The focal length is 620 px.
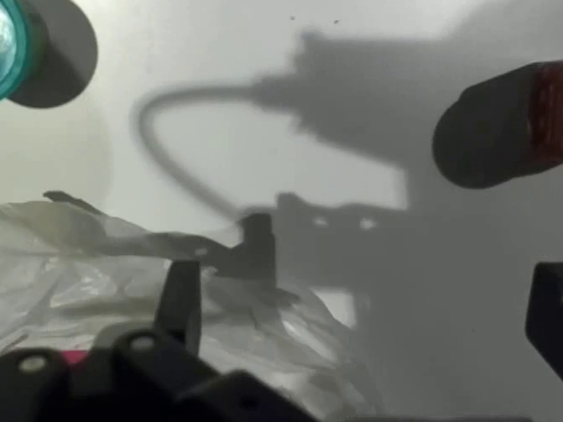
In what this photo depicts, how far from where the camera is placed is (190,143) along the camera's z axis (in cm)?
28.2

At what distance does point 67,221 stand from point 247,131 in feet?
0.294

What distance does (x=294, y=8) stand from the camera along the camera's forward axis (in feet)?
0.888

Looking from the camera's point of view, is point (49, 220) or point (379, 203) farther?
point (379, 203)

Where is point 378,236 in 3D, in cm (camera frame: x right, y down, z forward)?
(4.7, 1.2, 30.4)

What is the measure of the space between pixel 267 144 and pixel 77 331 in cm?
11.7

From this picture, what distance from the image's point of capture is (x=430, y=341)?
0.323 meters

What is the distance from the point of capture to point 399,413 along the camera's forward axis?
1.093 ft

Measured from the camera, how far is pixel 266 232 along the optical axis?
298 mm

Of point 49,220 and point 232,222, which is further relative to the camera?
point 232,222

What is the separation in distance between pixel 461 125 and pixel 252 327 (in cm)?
13.6

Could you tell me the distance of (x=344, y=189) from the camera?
0.970ft

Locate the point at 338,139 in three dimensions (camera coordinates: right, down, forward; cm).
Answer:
(2.6, -3.3, 28.9)

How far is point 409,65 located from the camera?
0.927 ft

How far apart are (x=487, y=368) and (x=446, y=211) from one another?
91 millimetres

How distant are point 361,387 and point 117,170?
151 millimetres

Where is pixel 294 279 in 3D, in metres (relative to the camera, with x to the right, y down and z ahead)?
(0.006, 0.034, 0.306)

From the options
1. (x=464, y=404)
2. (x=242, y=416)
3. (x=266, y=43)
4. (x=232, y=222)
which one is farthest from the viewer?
(x=464, y=404)

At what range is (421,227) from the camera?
1.001 feet

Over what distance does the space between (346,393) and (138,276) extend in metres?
0.111

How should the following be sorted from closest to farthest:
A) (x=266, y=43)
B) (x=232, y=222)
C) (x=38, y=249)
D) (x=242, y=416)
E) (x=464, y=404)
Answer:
1. (x=242, y=416)
2. (x=38, y=249)
3. (x=266, y=43)
4. (x=232, y=222)
5. (x=464, y=404)

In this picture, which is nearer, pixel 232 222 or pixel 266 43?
pixel 266 43

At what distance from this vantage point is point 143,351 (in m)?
0.111
